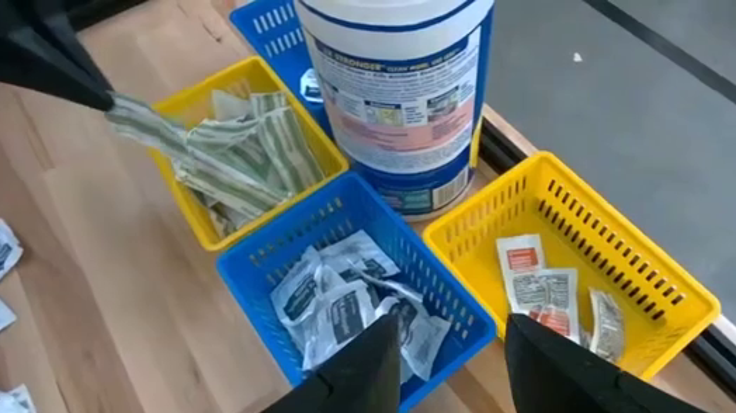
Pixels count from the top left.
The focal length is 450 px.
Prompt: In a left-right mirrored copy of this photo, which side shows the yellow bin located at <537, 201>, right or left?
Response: left

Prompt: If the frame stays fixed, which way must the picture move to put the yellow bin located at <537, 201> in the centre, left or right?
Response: left

